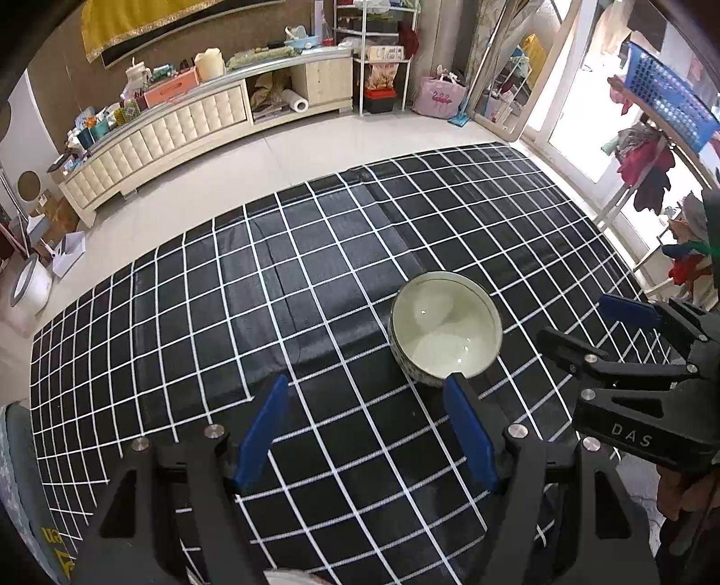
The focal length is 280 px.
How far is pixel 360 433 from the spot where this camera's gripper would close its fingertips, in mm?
130

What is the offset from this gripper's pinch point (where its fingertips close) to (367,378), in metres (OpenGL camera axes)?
(0.003, -0.037, -0.125)

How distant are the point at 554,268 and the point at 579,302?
0.062 meters

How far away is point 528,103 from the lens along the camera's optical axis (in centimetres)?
105.7

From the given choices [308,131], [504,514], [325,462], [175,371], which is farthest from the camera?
[308,131]

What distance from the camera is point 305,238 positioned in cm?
33.1

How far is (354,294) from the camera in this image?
29.7cm

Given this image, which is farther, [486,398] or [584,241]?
[584,241]

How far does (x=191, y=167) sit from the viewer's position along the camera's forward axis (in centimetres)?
108.8

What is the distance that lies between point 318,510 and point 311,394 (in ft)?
0.374

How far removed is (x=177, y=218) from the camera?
3.017 feet

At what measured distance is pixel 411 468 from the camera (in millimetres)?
216

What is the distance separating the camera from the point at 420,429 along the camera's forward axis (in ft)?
0.766

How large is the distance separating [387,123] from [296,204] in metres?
1.286

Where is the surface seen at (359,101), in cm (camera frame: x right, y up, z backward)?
(-2.7, 115.5, -127.2)

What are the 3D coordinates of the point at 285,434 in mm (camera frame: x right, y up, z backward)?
(-72, -121, -226)

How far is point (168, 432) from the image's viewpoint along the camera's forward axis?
0.213m

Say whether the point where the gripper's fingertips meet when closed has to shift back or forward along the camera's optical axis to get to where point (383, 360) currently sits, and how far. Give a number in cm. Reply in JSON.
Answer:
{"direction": "forward", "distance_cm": 13.4}

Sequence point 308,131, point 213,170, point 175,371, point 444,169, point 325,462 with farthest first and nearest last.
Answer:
point 308,131
point 213,170
point 444,169
point 175,371
point 325,462

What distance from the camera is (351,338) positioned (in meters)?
0.274

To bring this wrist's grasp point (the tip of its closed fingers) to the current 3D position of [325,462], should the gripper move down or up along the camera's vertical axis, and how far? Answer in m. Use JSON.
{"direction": "down", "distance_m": 0.108}

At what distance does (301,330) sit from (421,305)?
12.3cm

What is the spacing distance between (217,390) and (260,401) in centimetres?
19.2

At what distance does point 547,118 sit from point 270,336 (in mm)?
1932

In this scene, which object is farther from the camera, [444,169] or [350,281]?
[444,169]

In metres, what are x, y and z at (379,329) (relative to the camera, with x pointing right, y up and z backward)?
(0.015, -0.027, -0.279)

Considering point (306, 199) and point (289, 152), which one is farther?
point (289, 152)
